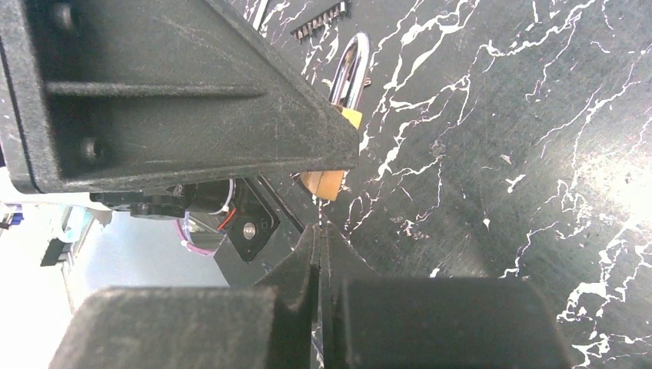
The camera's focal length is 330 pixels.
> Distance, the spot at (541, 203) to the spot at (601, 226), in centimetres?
It comes to 3.5 centimetres.
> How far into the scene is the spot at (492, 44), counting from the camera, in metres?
The spot at (492, 44) sits about 0.259 metres away.
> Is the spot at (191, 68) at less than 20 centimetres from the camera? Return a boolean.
true
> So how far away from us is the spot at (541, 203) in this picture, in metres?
It's 0.228 metres away.
